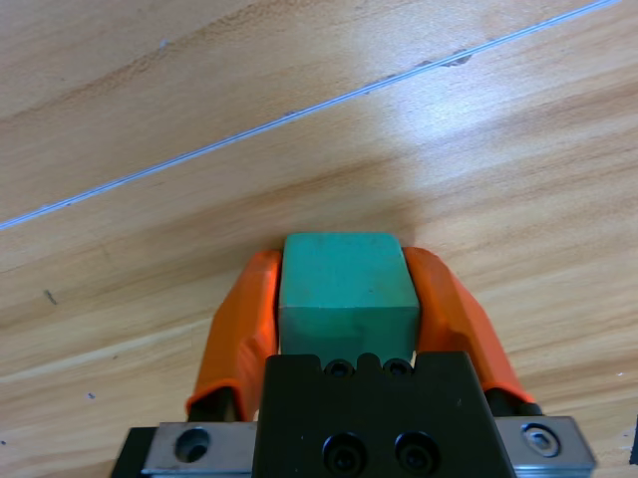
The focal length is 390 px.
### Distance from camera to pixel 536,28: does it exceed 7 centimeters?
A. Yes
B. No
A

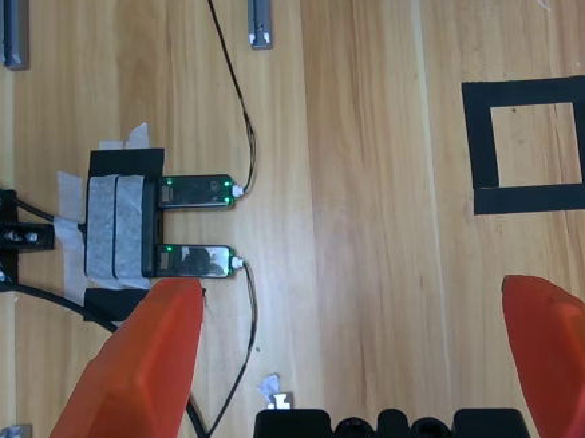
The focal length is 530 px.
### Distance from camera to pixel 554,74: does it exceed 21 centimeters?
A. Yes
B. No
A

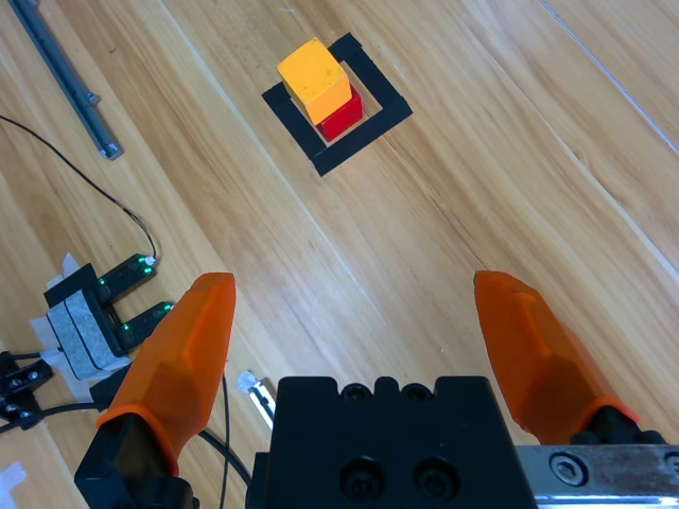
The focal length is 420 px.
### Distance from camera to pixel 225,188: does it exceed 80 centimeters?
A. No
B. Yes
A

